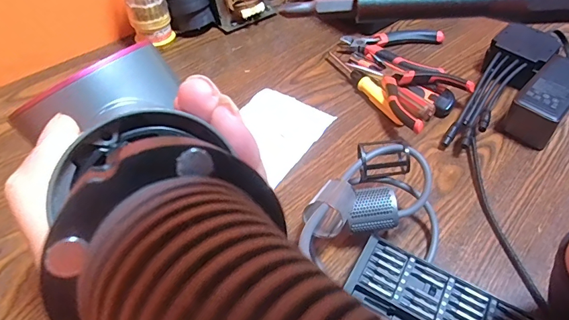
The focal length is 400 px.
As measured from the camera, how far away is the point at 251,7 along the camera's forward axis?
601 mm

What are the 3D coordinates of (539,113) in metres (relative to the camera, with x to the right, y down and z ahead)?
(0.270, -0.048, 0.391)

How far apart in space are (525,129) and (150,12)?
48.8 cm

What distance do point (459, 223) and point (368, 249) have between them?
3.93 inches

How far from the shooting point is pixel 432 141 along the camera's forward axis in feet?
1.449

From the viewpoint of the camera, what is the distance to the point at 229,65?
1.831 feet

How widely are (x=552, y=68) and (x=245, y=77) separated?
0.381 meters

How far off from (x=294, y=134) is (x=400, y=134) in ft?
0.403

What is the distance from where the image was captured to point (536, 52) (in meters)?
0.455

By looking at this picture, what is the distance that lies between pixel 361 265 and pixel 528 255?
0.156m

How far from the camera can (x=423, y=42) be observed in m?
0.557

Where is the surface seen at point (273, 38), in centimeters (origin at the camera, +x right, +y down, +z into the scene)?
(-1.6, -18.2, 60.0)

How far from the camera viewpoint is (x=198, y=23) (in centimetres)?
59.3

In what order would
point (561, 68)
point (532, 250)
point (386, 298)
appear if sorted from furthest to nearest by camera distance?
point (561, 68) → point (532, 250) → point (386, 298)

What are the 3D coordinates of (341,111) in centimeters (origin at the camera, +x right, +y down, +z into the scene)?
(7.0, -6.0, 48.4)

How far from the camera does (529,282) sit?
328 millimetres

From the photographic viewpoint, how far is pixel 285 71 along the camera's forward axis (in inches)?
21.18

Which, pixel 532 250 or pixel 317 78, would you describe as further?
pixel 317 78

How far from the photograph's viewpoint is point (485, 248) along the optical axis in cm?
35.5

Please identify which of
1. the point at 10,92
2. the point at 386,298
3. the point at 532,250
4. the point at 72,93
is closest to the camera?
the point at 72,93

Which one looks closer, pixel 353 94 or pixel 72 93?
pixel 72 93

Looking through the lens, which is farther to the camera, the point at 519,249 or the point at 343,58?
the point at 343,58

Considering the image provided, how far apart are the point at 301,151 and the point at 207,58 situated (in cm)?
22.2
